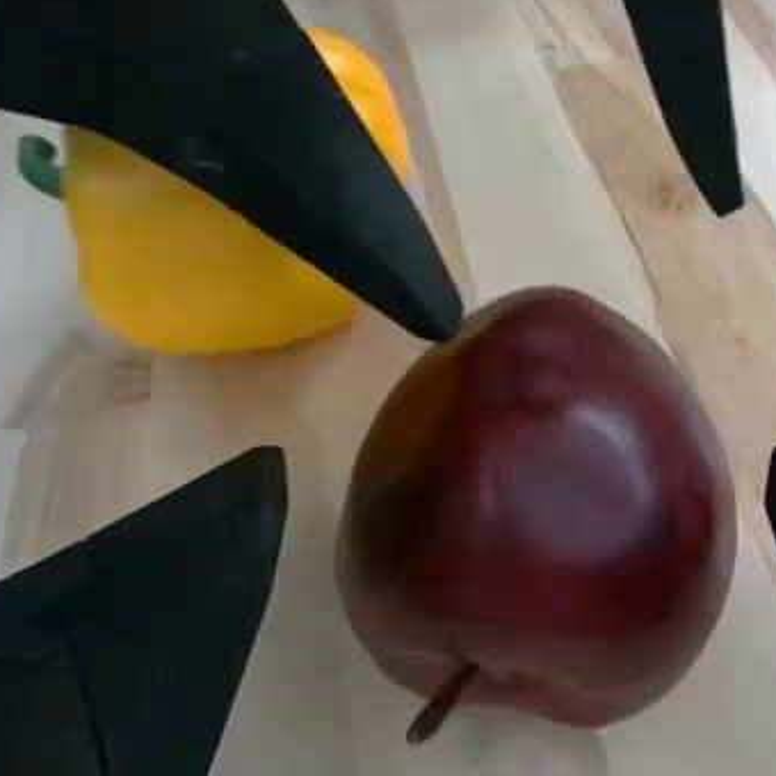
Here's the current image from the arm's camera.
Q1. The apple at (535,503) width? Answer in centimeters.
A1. Roughly 6.1 centimeters.

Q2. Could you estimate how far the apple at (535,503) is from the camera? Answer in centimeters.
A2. It's 10.0 centimeters away.

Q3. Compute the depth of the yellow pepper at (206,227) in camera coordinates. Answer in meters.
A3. Roughly 0.151 meters from the viewpoint.

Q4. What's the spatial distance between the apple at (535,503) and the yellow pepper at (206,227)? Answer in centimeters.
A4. Roughly 9.3 centimeters.

